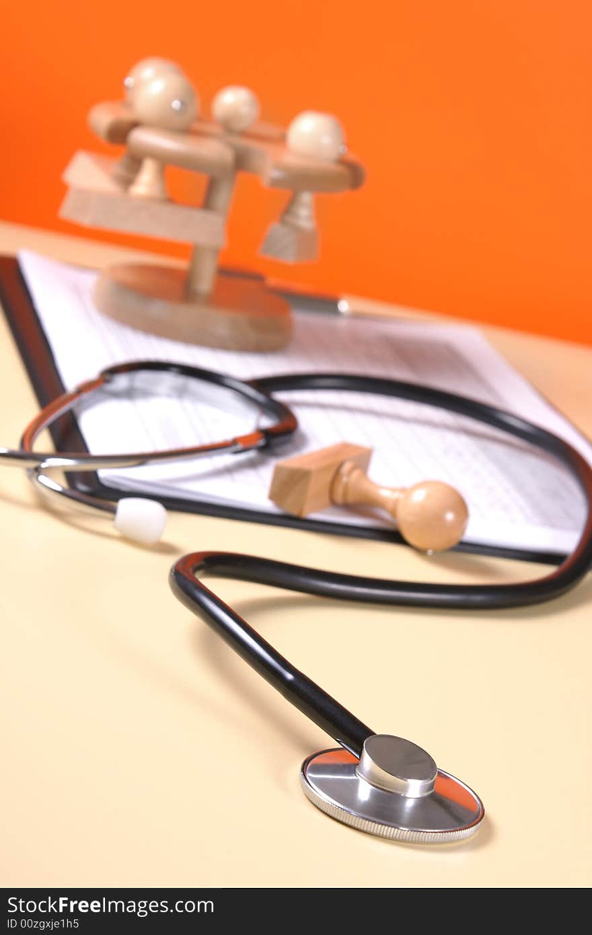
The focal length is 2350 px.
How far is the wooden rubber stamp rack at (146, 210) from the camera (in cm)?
115.2
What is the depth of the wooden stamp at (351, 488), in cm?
92.3
